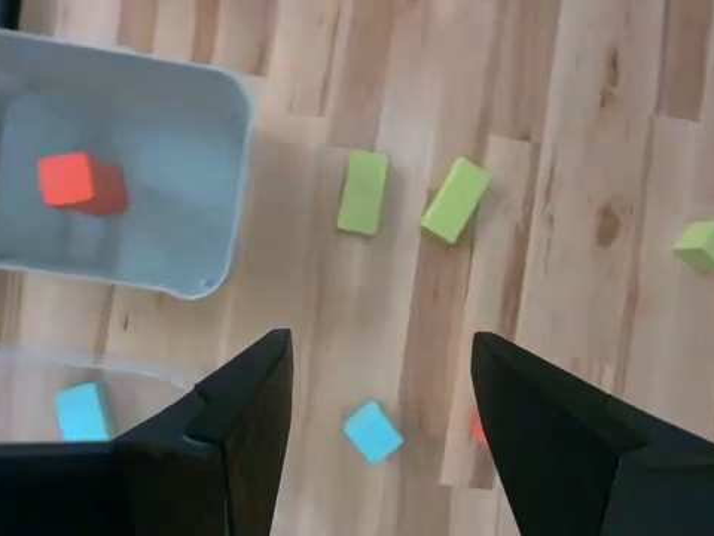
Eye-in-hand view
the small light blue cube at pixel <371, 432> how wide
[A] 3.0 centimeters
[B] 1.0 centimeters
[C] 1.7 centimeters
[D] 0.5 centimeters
A
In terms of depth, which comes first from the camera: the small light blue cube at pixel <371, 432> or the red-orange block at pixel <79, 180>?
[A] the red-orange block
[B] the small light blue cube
A
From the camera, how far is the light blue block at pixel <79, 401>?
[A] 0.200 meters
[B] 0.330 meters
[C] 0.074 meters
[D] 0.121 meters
B
